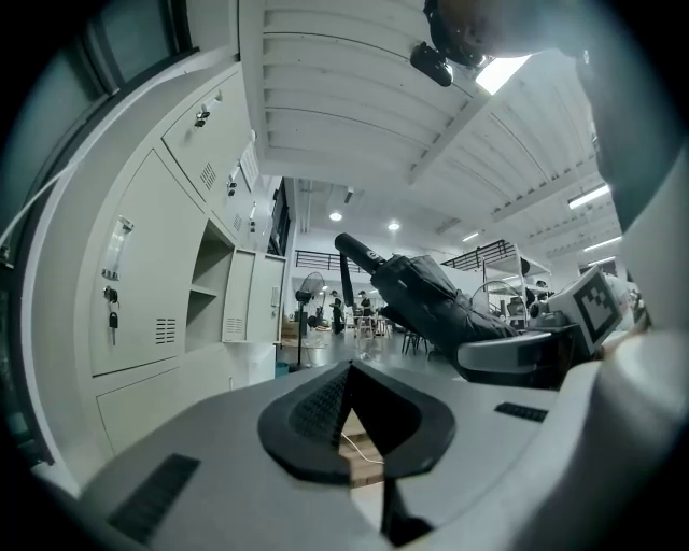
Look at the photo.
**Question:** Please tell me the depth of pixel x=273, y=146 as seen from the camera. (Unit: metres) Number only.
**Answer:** 1.56

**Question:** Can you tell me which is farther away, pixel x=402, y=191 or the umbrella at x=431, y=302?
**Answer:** pixel x=402, y=191

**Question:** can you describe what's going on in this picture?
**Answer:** it's a wide fisheye view from a gripper inside a big, bright room with a white ceiling and strip lights. pale lockers line the left side, and a folded black umbrella sticks out on the right. farther back there's a standing fan and a few people.

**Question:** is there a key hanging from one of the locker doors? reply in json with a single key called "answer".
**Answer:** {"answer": "yes"}

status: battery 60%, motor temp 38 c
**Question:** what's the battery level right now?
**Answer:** 60%

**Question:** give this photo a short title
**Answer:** gripper's view of a bright workshop

